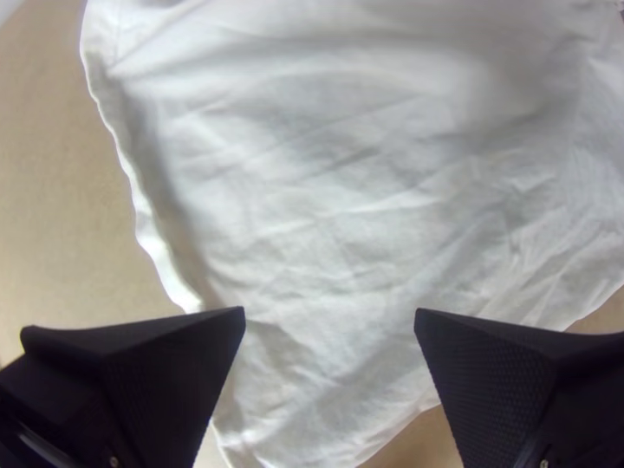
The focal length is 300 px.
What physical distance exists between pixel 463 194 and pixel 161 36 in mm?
214

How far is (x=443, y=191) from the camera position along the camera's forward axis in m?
0.153

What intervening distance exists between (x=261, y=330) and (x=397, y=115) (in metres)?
0.139

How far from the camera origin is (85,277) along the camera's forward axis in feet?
0.498

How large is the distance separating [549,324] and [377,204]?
15.8cm

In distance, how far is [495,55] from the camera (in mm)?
150

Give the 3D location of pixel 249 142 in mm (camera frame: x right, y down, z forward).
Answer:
(-33, -48, 150)

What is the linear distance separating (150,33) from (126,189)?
108 millimetres

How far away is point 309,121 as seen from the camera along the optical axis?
0.493 ft

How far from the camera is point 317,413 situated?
6.21 inches

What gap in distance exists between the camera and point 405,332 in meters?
0.156

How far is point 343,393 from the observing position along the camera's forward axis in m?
0.157

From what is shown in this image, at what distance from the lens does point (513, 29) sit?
0.149 m

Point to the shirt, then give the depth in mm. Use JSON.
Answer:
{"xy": [350, 191], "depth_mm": 152}

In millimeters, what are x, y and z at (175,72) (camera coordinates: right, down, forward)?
(-83, -97, 147)
